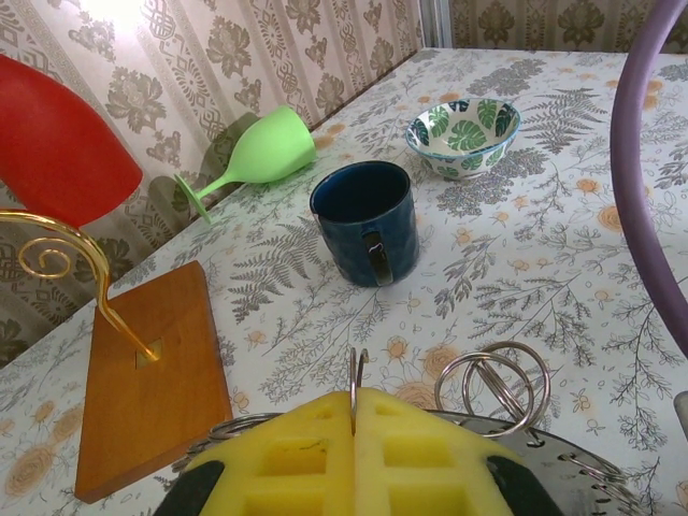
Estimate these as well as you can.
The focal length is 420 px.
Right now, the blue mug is 0.33 metres from the gripper tips.
